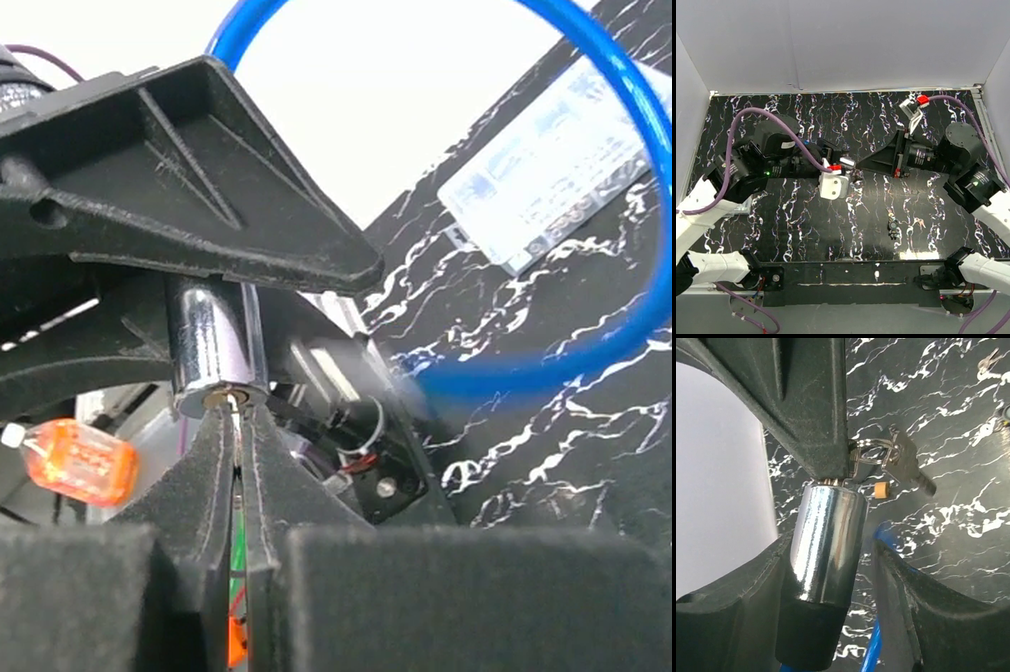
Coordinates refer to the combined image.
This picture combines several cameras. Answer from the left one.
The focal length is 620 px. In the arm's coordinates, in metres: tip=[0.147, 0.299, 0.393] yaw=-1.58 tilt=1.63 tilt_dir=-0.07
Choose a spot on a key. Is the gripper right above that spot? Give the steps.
Key: at (234, 415)
Going straight down, the gripper lands at: (241, 413)
Error right in the picture ~ 0.008 m
Error up in the picture ~ -0.009 m
Picture right, in the arm's axes = (cos(yaw), sin(yaw)) = (cos(-1.58), sin(-1.58)) = (-0.009, -1.000)
Picture up, in the arm's axes = (-sin(yaw), cos(yaw)) = (1.000, -0.009)
Move = error right * picture right + error up * picture up = 0.008 * (-0.009, -1.000) + (-0.009) * (1.000, -0.009) = (-0.009, -0.008) m
New position = tip + move = (0.147, 0.299) + (-0.009, -0.008) = (0.138, 0.291) m
Distance to move = sqrt((-0.009)**2 + (-0.008)**2) = 0.012 m
Lined up (within 0.02 m)? 0.012 < 0.02, so yes
